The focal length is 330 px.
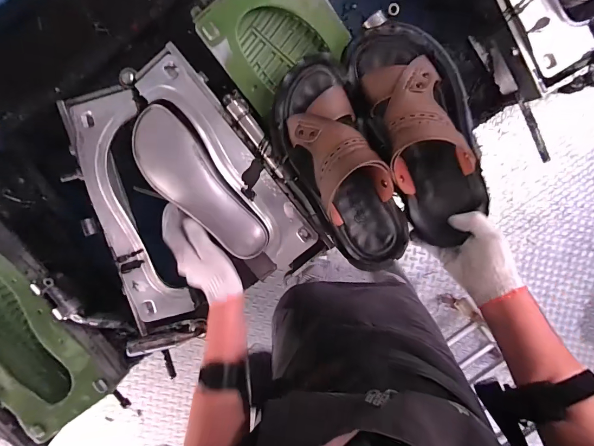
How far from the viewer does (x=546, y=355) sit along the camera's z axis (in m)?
0.354

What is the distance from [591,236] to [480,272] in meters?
1.266

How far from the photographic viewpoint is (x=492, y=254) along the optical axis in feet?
1.308

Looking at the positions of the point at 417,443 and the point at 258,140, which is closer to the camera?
the point at 417,443

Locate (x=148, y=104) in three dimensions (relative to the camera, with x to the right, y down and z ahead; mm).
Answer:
(-208, -165, 466)

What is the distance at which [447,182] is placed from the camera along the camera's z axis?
42.6 cm

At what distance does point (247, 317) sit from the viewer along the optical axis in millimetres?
1279

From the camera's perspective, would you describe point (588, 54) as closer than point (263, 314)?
Yes

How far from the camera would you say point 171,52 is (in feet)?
1.516

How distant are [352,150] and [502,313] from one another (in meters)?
0.258

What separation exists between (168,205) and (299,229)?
0.191 metres

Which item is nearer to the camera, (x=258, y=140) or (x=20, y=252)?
(x=258, y=140)

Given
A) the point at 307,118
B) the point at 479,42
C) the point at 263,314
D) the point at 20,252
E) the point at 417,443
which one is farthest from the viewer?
the point at 263,314

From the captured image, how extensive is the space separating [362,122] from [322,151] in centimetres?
9.3

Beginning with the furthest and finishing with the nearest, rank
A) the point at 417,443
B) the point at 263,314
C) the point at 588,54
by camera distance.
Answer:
1. the point at 263,314
2. the point at 588,54
3. the point at 417,443

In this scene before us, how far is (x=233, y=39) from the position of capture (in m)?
0.453

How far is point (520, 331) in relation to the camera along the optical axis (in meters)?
0.371

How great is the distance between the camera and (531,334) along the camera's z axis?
364 mm

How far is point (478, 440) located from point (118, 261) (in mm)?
492

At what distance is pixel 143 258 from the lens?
50.2 cm

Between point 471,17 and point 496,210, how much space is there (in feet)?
2.867

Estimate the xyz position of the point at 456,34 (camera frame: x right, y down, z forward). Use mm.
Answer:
(294, -347, 614)

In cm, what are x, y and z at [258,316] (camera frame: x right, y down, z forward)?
(-14.8, 36.0, 128.7)
